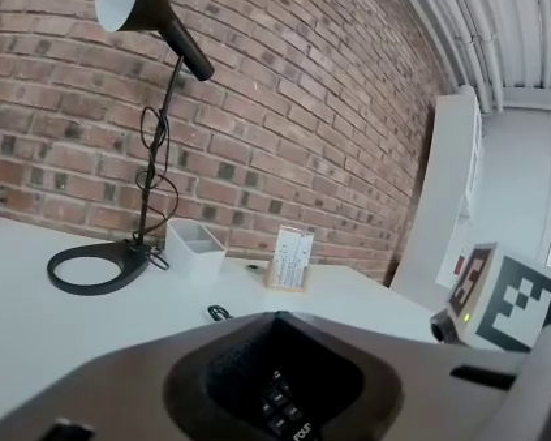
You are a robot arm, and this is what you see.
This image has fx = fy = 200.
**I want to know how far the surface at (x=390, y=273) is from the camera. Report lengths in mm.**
The surface at (x=390, y=273) sits about 1237 mm away.

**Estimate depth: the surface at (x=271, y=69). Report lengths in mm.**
That's 480 mm.

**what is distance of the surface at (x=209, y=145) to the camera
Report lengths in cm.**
45.8 cm from the camera.

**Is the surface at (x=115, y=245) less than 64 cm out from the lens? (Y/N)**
Y.

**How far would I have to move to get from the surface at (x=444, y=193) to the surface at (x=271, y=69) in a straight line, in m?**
They're about 1.101 m apart.

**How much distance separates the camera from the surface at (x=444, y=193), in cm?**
90.9 cm from the camera.

